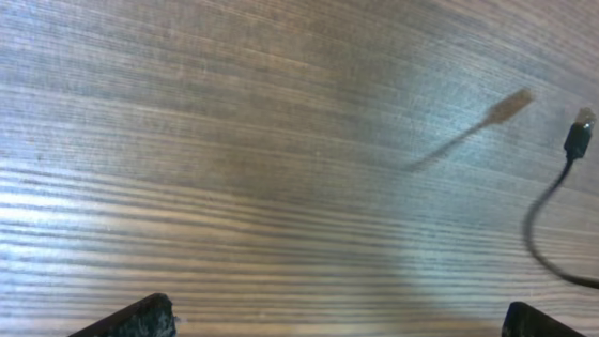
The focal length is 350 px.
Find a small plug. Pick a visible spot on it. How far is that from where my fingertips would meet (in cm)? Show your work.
Where the fingertips would meet: pixel (339, 316), depth ~ 9.5 cm
Small plug: pixel (579, 138), depth ~ 25.5 cm
Forward = object depth - fingertip depth = 25.5 - 9.5 = 16.0 cm
Right of the fingertips ~ 17.6 cm
Down from the fingertips ~ -7.5 cm
Straight-line distance = sqrt(forward**2 + right**2 + down**2) = sqrt(16.0**2 + 17.6**2 + (-7.5)**2) = 24.9 cm
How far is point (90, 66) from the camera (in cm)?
14.3
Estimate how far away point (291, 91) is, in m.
0.17
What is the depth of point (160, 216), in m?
0.18
